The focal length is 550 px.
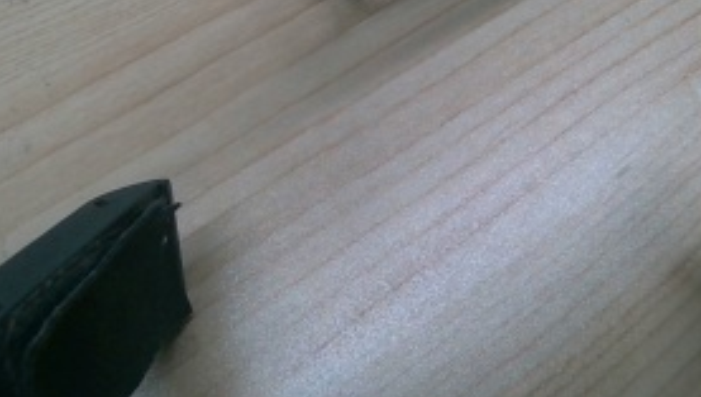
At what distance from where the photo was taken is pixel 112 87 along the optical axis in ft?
0.405

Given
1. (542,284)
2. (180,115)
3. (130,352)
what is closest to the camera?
(130,352)

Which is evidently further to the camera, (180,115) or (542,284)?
(180,115)

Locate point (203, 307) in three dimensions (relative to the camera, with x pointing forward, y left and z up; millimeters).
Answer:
(103, 26, -20)

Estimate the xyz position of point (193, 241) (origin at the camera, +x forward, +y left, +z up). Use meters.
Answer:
(0.108, 0.030, -0.008)

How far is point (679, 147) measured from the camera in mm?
107

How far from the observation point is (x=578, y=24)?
121mm

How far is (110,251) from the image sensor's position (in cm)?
7.1

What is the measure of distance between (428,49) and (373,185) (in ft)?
0.117

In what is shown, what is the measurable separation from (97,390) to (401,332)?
48 millimetres

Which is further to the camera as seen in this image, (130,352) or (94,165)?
(94,165)

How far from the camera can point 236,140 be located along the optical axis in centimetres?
11.6

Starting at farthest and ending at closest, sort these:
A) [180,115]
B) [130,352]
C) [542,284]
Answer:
[180,115], [542,284], [130,352]

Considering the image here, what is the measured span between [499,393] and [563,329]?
16 mm

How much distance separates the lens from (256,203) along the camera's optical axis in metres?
0.110

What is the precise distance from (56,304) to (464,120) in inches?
3.17

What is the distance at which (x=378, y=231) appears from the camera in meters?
0.106

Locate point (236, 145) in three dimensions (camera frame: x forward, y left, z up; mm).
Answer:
(116, 23, 11)

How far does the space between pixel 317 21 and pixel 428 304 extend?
7.0 cm

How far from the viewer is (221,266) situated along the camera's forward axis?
106 millimetres

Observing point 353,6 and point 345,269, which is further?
point 353,6

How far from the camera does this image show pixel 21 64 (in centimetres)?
12.8

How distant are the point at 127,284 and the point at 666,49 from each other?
0.117 metres
